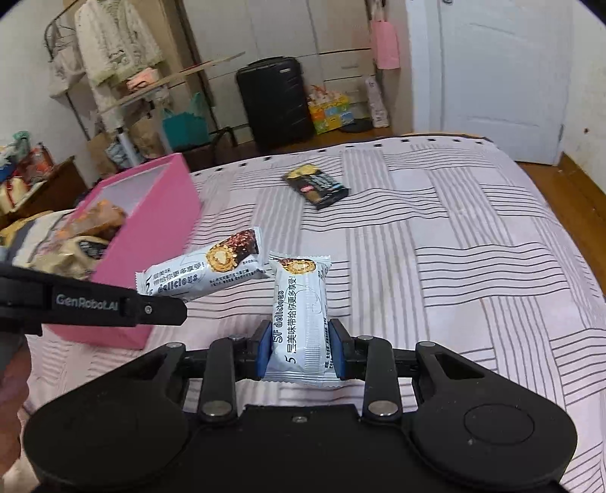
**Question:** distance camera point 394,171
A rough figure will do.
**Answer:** 41 cm.

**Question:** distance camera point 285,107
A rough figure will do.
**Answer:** 142 cm.

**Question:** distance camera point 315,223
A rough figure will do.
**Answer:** 36 cm.

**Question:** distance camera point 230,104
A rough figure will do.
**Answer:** 153 cm.

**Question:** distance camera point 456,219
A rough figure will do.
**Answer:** 31 cm.

